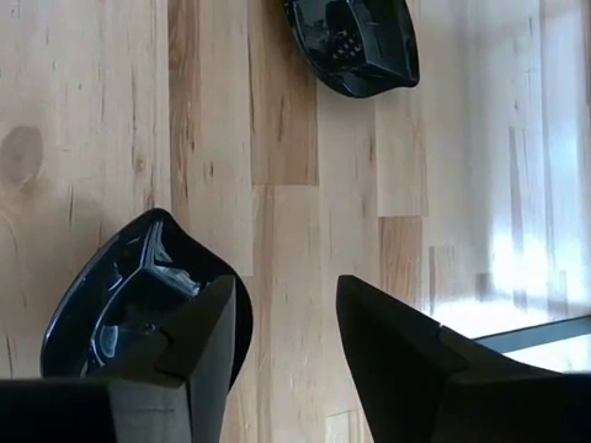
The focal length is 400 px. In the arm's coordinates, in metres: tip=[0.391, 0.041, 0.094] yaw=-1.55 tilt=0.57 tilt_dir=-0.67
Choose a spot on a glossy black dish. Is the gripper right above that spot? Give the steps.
Glossy black dish: at (353, 35)
Spot straight below the gripper: (198, 270)
Error right in the picture: about 0.079 m
Error up in the picture: about 0.129 m
Picture right, in the arm's axes = (cos(yaw), sin(yaw)) = (cos(-1.55), sin(-1.55)) = (0.021, -1.000)
Picture up, in the arm's axes = (-sin(yaw), cos(yaw)) = (1.000, 0.021)
Move = error right * picture right + error up * picture up = 0.079 * (0.021, -1.000) + 0.129 * (1.000, 0.021) = (0.131, -0.076) m
Goal = tip + move = (0.391, 0.041) + (0.131, -0.076) = (0.522, -0.035) m
Length of the move = sqrt(0.131^2 + (-0.076)^2) = 0.151 m
Lined up (within 0.02 m)? 0.151 >= 0.02, so no
